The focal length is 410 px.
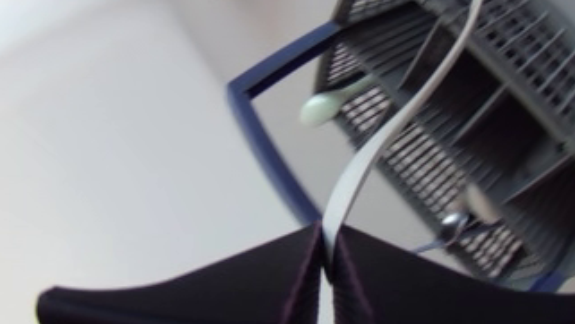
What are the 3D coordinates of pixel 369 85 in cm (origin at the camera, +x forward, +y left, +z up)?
(32.0, -6.6, 6.2)

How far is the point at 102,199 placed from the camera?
2.304ft

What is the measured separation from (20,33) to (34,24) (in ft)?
0.140

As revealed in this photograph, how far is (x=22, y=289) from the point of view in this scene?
1.985 feet

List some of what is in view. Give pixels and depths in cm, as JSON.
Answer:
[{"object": "basket", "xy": [557, 68], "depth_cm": 17.9}]

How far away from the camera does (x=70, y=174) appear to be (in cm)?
70.4

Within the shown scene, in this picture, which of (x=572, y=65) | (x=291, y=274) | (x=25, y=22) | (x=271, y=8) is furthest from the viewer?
(x=25, y=22)

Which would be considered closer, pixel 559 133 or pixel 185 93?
pixel 559 133

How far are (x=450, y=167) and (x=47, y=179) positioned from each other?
70.9 centimetres

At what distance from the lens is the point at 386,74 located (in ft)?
0.832

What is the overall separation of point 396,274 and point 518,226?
19.6 centimetres

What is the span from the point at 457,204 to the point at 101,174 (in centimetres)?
65.4

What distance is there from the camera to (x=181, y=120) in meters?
0.793

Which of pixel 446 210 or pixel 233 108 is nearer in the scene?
pixel 233 108

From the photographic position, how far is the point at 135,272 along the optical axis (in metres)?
0.665

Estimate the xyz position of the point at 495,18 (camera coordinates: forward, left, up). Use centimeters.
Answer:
(18.8, -11.1, 7.6)

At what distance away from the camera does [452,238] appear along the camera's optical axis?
0.265 meters

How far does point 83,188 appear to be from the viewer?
27.59 inches
